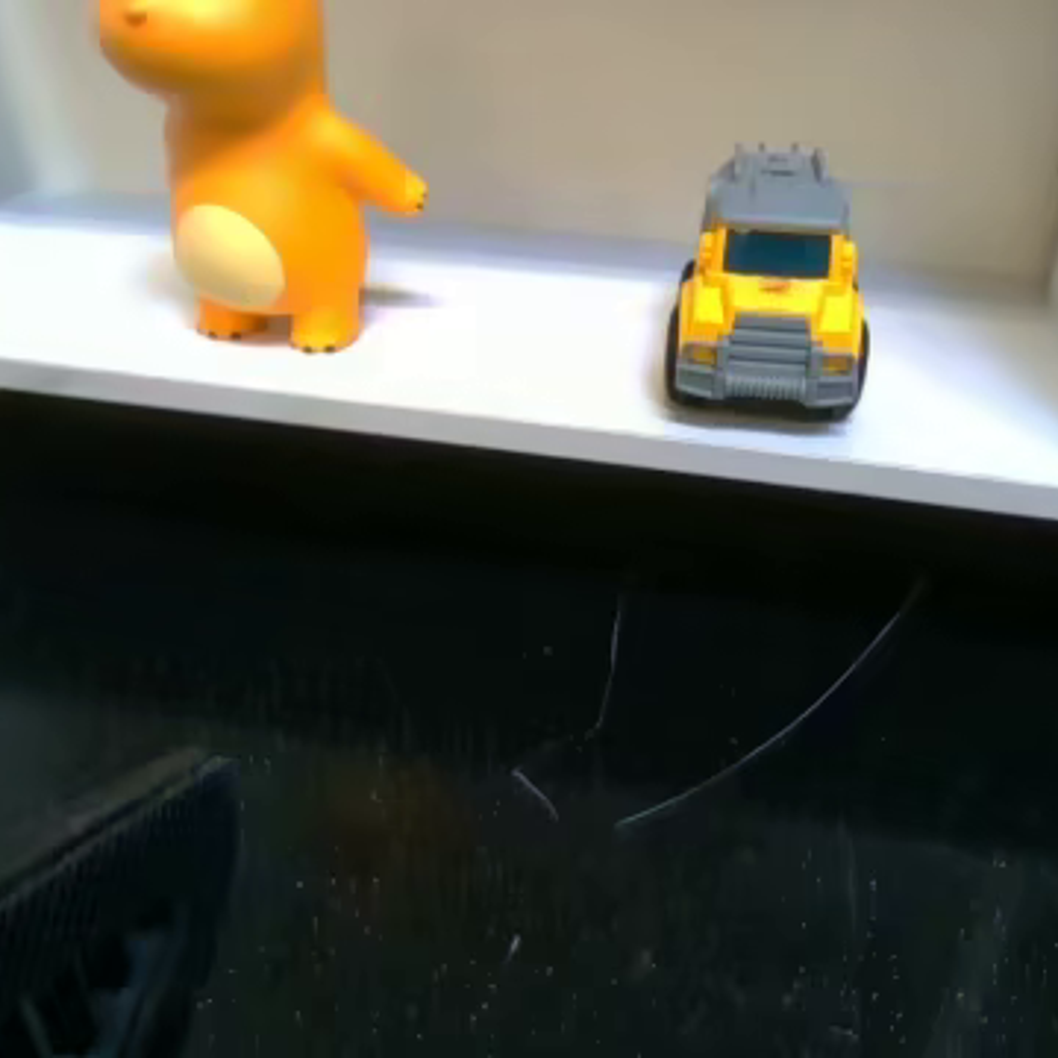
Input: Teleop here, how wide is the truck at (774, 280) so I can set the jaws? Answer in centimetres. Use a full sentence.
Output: Width-wise, the truck at (774, 280) comes in at 5.4 centimetres.
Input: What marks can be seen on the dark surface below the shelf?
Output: It has thin, pale curved lines and small light specks on it.
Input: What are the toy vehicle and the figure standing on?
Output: A white shelf
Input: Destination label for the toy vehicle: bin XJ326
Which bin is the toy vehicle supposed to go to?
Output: The toy vehicle should go to bin XJ326.
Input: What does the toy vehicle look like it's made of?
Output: Plastic, by the look of it
